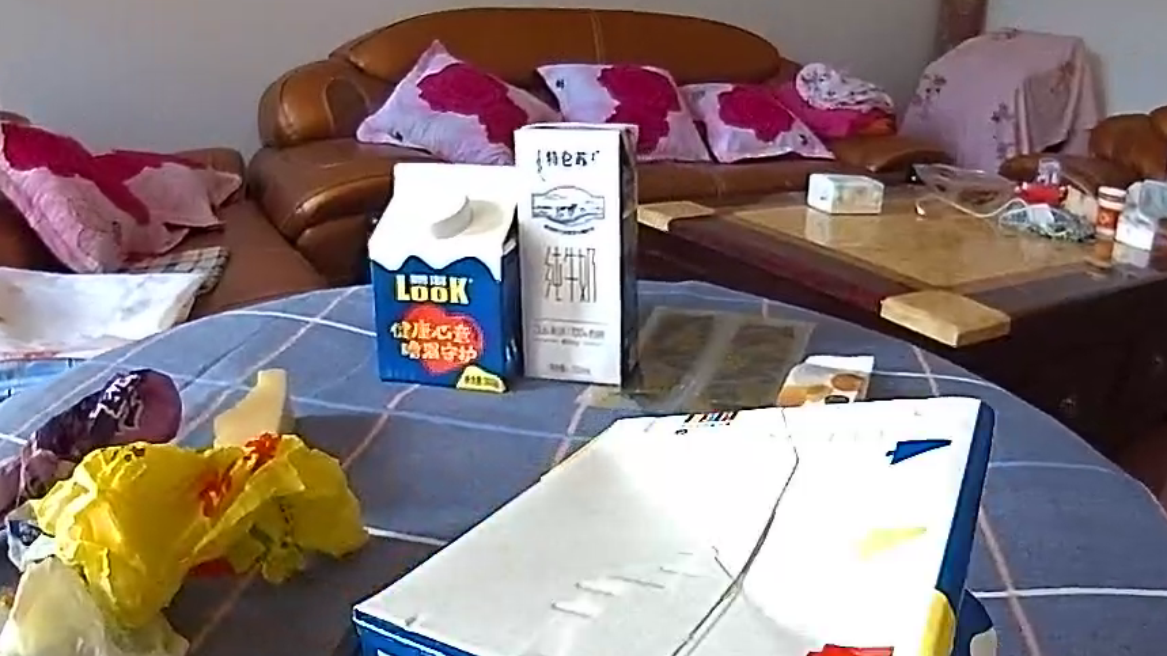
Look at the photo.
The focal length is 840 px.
Pushing the yellow wrapper to the blue milk carton located at column 440, row 243 moves it, in depth from the camera, farther
The yellow wrapper is placed, relative to the blue milk carton located at column 440, row 243, to the left in this shot.
Looking at the image, the yellow wrapper is positioned relative to the blue milk carton located at column 440, row 243 in this vertical direction: down.
